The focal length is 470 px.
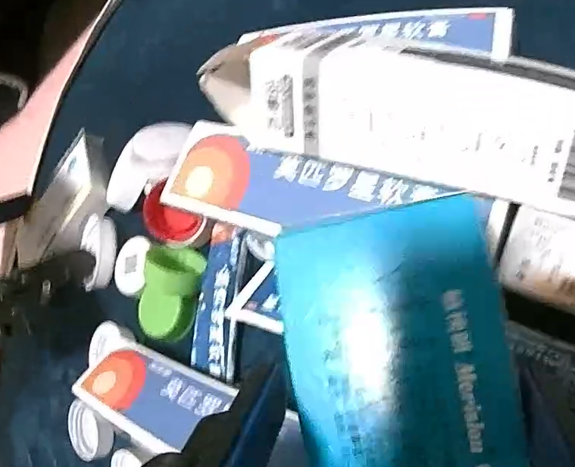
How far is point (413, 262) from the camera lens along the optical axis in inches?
4.09

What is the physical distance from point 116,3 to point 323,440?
0.440 m

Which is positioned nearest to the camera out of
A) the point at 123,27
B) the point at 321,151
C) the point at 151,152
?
the point at 321,151

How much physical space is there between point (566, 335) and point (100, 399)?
0.608 feet

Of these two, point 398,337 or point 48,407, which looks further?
point 48,407

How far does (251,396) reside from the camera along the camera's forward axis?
104 mm

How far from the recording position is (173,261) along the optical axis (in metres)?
0.224

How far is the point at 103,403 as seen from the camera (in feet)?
0.587

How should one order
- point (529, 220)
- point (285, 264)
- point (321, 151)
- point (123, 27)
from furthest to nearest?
1. point (123, 27)
2. point (321, 151)
3. point (529, 220)
4. point (285, 264)

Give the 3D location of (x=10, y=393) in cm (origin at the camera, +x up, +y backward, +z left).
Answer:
(-11.9, -31.4, 23.2)

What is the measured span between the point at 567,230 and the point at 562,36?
0.339 ft

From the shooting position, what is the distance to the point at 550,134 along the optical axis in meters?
0.125

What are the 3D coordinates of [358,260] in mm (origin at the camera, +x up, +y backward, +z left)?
(-6, -108, -17)

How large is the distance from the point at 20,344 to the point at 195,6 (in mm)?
285

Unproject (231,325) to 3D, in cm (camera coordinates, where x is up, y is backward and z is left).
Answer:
(-3.9, -20.0, 2.5)

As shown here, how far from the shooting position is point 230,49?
0.176 metres

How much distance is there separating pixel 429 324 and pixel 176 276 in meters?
0.142

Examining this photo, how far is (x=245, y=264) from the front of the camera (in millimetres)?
205

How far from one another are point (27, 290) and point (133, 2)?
0.955ft

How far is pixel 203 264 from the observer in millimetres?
217

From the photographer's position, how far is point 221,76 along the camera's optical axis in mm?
176

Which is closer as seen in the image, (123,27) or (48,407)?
(48,407)
